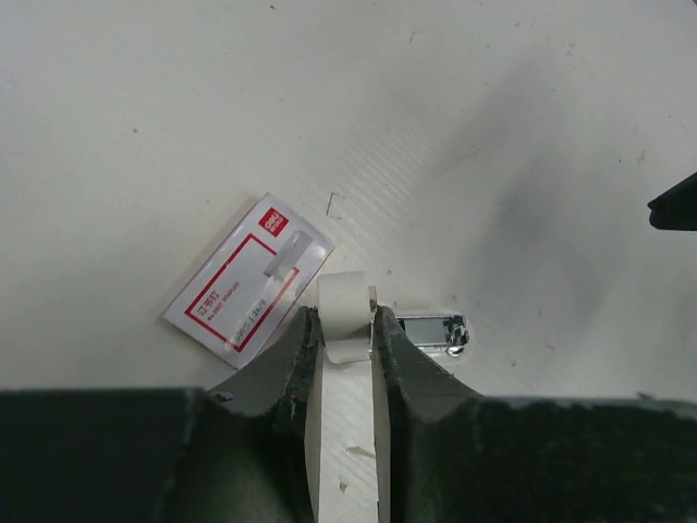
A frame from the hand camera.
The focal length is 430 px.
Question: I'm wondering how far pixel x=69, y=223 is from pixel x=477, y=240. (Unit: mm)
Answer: ~196mm

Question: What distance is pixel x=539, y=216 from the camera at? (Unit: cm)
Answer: ~26.1cm

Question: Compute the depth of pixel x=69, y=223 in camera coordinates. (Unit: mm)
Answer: ~166mm

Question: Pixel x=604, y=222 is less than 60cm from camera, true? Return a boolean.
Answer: true

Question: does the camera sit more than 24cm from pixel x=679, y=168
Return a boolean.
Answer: true

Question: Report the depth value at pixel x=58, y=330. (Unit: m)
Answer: ~0.158m

